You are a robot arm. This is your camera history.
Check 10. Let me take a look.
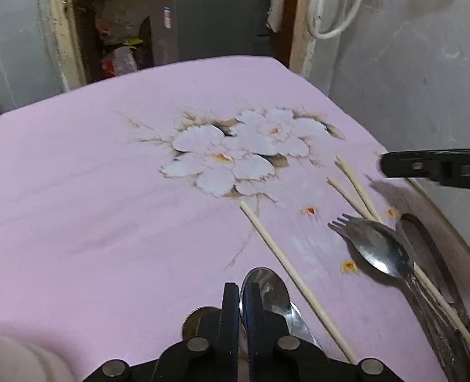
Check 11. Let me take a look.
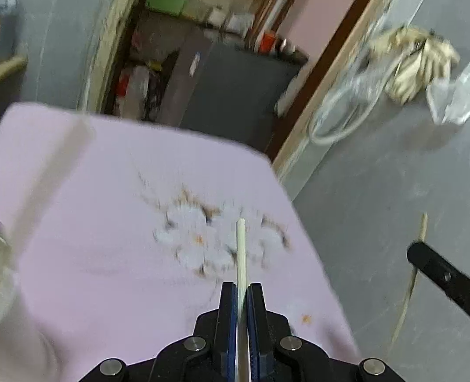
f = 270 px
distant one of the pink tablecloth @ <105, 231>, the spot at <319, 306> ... spot at <319, 306>
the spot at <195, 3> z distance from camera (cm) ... 157.6
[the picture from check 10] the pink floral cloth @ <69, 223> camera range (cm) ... 17.7
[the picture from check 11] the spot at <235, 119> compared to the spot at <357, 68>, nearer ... spot at <357, 68>
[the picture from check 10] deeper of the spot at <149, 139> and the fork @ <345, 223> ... spot at <149, 139>
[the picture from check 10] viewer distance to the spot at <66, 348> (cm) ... 11.4
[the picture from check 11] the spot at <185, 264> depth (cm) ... 26.9
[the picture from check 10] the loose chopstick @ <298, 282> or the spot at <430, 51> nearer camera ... loose chopstick @ <298, 282>
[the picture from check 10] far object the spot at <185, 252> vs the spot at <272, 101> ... spot at <272, 101>
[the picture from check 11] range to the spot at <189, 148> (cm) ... 43.8
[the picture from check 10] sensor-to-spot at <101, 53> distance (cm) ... 129.9
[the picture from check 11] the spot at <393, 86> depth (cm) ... 64.3
